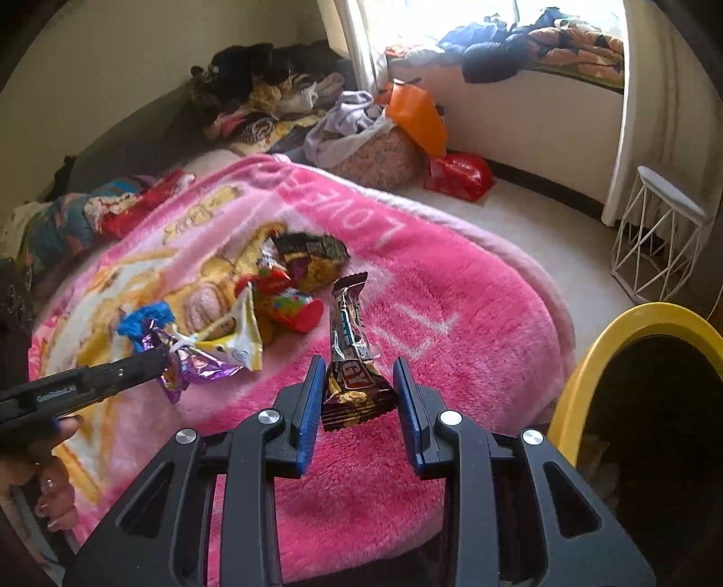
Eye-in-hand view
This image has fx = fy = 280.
Question: Determine whether the spot at column 421, row 367 or the orange bag at column 418, row 118 is closer to the camera. Return JSON.
Answer: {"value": "spot at column 421, row 367"}

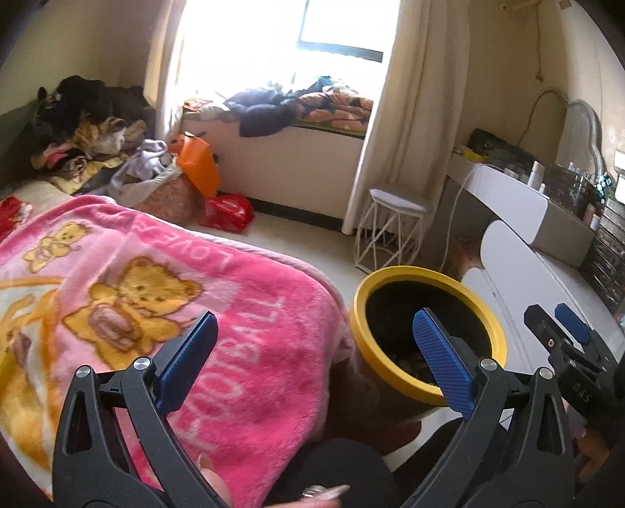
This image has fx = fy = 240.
Question: Determine whether the bin at column 367, row 344 or the spot at column 321, row 455 is closer to the camera. Return JSON.
Answer: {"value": "spot at column 321, row 455"}

